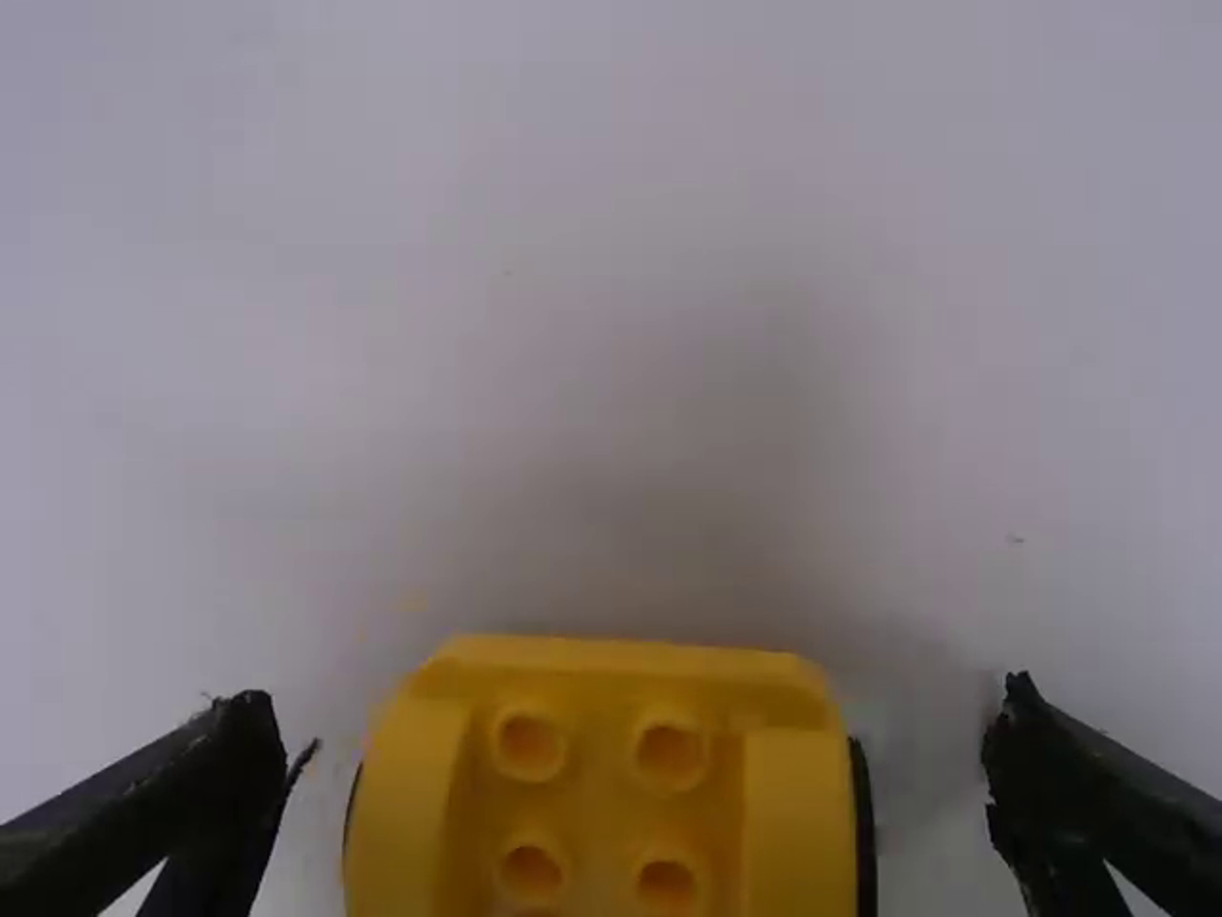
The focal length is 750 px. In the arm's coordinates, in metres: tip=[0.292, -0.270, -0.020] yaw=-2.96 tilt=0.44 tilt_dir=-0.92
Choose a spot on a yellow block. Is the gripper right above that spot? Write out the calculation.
Yellow block: pixel (602, 791)
Going straight down, the gripper lands at: (631, 736)
Error right in the image ≈ -0.002 m
Error up in the image ≈ -0.003 m
Image right, in the arm's axes = (cos(yaw), sin(yaw)) = (cos(-2.96), sin(-2.96)) = (-0.984, -0.181)
Image up, in the arm's axes = (-sin(yaw), cos(yaw)) = (0.181, -0.984)
Move = error right * image right + error up * image up = -0.002 * (-0.984, -0.181) + (-0.003) * (0.181, -0.984) = (0.001, 0.003) m
Goal = tip + move = (0.292, -0.270) + (0.001, 0.003) = (0.293, -0.267) m
Distance to move = sqrt(0.001^2 + 0.003^2) = 0.003 m
Lined up (within 0.02 m)? 0.003 < 0.02, so yes
